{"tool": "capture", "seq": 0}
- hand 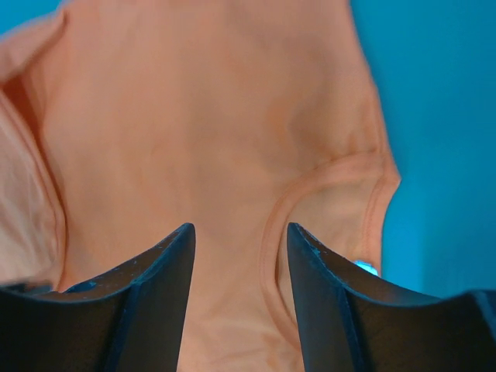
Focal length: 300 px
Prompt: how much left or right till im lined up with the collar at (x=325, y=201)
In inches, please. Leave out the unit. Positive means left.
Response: -2.3

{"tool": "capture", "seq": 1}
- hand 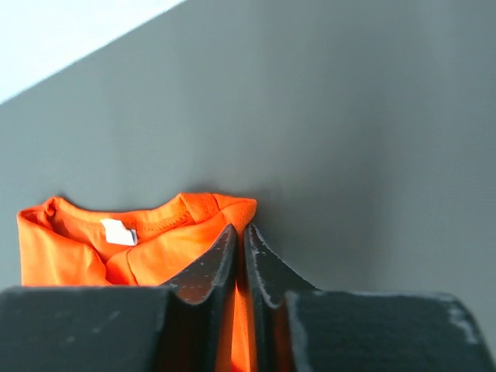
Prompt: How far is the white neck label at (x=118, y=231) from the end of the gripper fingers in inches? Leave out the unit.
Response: 3.6

